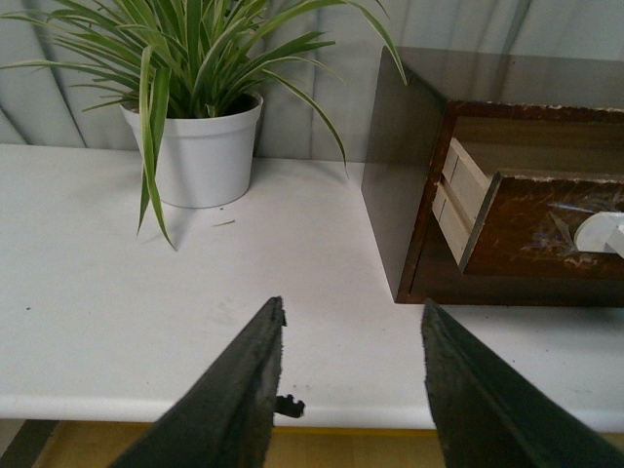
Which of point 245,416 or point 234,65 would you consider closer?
point 245,416

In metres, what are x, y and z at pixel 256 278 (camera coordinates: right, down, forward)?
(-0.059, 0.042, 0.418)

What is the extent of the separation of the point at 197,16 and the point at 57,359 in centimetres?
37.1

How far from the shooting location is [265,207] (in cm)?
54.2

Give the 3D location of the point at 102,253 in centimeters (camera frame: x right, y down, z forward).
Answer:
(-23.4, 1.6, 43.2)

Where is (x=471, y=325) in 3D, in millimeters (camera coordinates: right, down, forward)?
(156, 84, 378)

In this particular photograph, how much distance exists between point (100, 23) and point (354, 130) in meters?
0.373

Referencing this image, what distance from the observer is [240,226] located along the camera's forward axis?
49.8 centimetres

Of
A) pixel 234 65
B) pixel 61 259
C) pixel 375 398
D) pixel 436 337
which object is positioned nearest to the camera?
pixel 436 337

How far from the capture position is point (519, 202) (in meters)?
0.226

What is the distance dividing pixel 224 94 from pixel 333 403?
387mm

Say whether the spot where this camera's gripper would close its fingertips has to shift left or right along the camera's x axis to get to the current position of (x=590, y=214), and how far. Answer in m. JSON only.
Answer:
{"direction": "right", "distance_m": 0.156}

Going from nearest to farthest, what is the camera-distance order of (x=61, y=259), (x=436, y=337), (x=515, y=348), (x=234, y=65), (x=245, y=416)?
1. (x=245, y=416)
2. (x=436, y=337)
3. (x=515, y=348)
4. (x=61, y=259)
5. (x=234, y=65)

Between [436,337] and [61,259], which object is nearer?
[436,337]

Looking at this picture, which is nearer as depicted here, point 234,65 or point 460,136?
point 460,136

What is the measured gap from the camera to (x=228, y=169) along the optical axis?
505 millimetres

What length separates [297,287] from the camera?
41.0cm

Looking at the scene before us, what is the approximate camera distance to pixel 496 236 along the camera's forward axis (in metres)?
0.242

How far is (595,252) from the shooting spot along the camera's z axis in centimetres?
24.8

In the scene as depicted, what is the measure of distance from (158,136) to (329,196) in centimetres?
26.4

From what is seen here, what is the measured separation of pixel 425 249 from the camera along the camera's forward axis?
13.87 inches

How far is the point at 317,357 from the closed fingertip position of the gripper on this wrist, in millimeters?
249

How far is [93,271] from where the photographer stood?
409mm

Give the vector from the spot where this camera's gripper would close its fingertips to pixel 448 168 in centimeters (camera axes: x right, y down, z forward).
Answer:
(9.5, -7.3, 19.5)

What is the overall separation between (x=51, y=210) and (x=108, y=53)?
0.706ft

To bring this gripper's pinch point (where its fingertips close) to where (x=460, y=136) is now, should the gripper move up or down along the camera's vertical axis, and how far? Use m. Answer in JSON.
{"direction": "up", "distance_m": 0.107}

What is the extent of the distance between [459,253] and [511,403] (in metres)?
0.216
